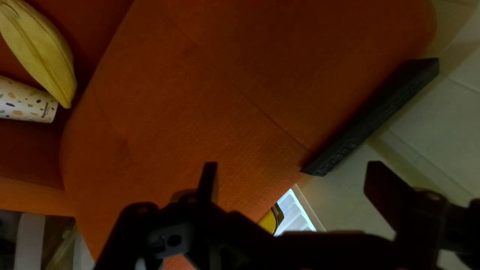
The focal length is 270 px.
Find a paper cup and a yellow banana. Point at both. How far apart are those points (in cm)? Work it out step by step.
Paper cup: pixel (29, 104), depth ≈ 54.6 cm
Yellow banana: pixel (37, 44), depth ≈ 50.3 cm
Gap across the image ≈ 11.6 cm
Depth gap = 54.6 − 50.3 = 4.3 cm
Total distance = √(gap across the image² + depth gap²) = √(11.6² + 4.3²) = 12.4 cm
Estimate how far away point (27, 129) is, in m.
0.576
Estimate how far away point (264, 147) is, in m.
0.326
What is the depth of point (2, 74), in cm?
55.2
